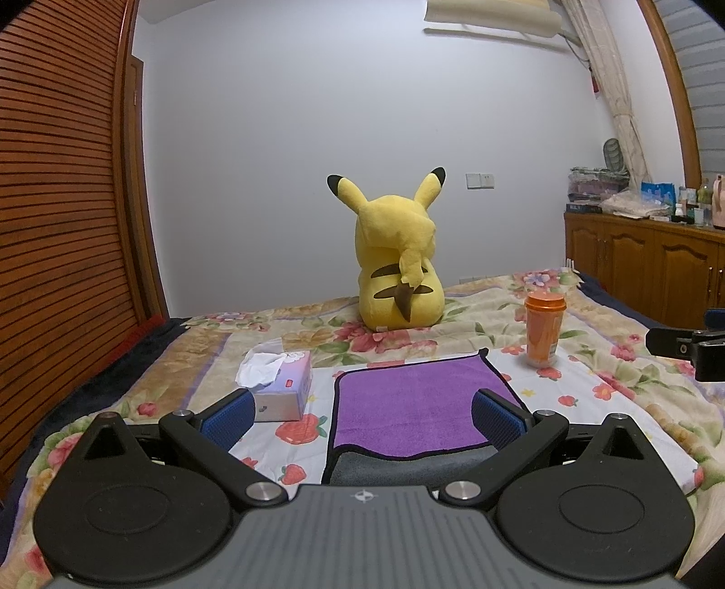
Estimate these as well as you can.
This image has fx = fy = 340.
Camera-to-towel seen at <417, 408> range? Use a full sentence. The z-distance from the camera to the towel seen at <417, 408> is 516 millimeters.
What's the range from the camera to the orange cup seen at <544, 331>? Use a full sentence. From the lens, the orange cup seen at <544, 331> is about 565 millimeters away.
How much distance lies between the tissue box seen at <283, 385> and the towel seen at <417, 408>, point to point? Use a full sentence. The real-world distance between the tissue box seen at <283, 385> and the towel seen at <417, 408> is approximately 215 millimeters.
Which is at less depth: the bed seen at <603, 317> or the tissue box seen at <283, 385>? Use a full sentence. Comparing how far the bed seen at <603, 317> and the tissue box seen at <283, 385> are from the camera, the nearer is the tissue box.
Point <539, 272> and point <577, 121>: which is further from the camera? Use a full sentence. Checking point <539, 272> against point <577, 121>, the farther from the camera turns out to be point <577, 121>.
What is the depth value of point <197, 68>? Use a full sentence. From the look of it, point <197, 68> is 1479 millimeters from the camera.
